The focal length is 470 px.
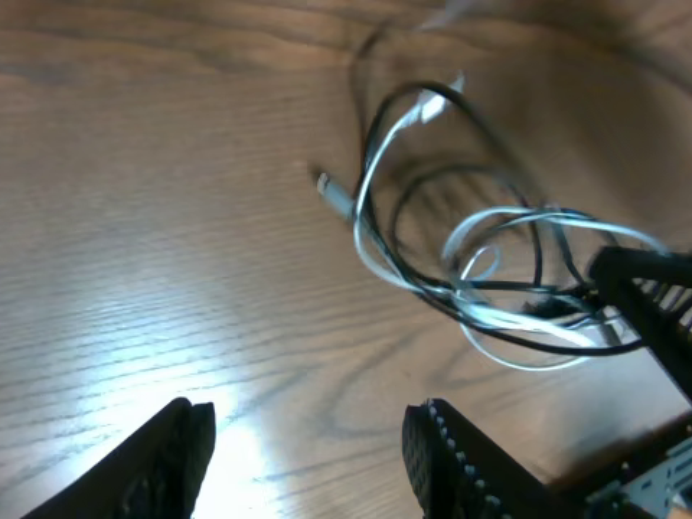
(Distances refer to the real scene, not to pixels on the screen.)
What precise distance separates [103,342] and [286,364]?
0.108m

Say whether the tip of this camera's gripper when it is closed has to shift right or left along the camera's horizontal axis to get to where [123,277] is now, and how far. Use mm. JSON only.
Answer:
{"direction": "left", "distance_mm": 109}

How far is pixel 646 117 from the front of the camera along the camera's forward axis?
1.361 ft

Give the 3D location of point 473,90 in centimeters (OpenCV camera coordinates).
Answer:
(8.6, -11.4, 32.3)

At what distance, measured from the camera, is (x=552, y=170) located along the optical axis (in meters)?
0.373

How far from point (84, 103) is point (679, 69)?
47.1cm

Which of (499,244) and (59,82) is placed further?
(499,244)

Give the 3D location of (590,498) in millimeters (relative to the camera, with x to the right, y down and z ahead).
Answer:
(222, 218, 441)

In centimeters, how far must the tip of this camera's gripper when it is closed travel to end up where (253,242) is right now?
18.4

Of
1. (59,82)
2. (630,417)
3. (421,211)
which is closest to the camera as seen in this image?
(59,82)

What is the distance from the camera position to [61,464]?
23.8 cm

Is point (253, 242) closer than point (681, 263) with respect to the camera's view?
No

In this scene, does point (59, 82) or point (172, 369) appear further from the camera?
point (172, 369)

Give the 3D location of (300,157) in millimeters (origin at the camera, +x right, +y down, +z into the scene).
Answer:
(-27, -59, 272)

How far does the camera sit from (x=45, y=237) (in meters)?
0.217

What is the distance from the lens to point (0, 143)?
0.201 metres

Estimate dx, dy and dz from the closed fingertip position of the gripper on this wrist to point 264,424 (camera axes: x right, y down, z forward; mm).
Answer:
(-44, 71, 198)

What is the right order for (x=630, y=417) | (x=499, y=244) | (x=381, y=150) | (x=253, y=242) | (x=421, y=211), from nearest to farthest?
(x=253, y=242) → (x=381, y=150) → (x=421, y=211) → (x=499, y=244) → (x=630, y=417)

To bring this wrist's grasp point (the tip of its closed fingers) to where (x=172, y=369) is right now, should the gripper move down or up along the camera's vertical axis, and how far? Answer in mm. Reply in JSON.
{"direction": "down", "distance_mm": 29}

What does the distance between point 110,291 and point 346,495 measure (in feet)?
0.719

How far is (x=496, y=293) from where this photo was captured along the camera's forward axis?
368 mm

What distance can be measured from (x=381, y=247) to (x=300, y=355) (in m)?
0.086

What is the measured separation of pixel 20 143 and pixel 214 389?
16.5 centimetres

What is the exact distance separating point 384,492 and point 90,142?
30.7 cm

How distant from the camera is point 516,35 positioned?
33.2 centimetres

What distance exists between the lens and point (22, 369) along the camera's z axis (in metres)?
0.222

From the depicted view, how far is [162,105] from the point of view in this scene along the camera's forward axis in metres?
0.232
